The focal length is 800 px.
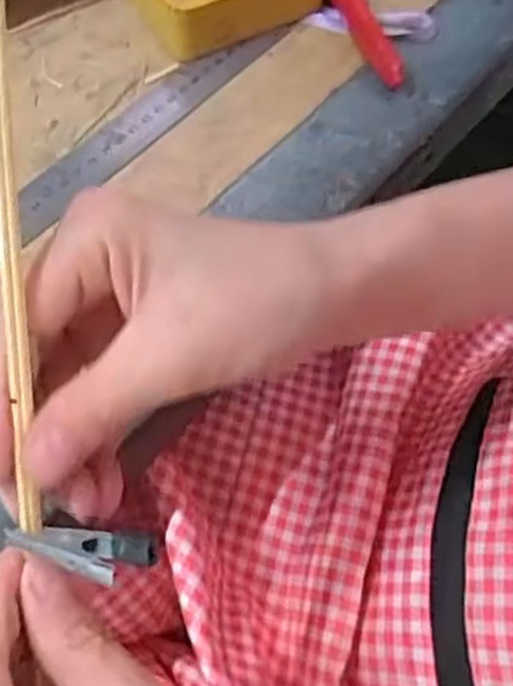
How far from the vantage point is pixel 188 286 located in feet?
0.781

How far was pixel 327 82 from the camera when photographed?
0.444 m

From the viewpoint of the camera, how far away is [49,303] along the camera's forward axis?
23.4 cm

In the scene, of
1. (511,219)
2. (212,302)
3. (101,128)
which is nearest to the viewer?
(212,302)

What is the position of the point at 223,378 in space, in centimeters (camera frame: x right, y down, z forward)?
(-1.0, 0.9, 24.6)

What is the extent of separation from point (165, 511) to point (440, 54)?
0.952 ft

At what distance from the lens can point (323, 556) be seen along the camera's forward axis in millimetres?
394

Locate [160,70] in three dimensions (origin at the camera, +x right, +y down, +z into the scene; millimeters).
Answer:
(-54, -154, 436)

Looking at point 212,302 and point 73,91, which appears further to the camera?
point 73,91

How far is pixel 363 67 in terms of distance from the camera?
1.471 feet

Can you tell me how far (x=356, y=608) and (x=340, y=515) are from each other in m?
0.039

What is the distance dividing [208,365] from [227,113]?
0.224 m

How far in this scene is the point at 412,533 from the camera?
0.384 metres

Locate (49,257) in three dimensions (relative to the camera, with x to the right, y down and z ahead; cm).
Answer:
(-6.1, -2.5, 23.3)

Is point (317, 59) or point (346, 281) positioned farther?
point (317, 59)

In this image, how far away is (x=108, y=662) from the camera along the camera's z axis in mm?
225

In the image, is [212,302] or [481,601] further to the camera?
[481,601]

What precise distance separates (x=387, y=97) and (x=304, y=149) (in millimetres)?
62

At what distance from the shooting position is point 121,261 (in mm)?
235

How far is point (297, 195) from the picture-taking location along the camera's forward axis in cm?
39.9

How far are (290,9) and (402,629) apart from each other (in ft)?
1.045

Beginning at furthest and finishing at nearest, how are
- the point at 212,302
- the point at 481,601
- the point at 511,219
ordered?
the point at 481,601
the point at 511,219
the point at 212,302

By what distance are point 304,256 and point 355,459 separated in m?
0.170
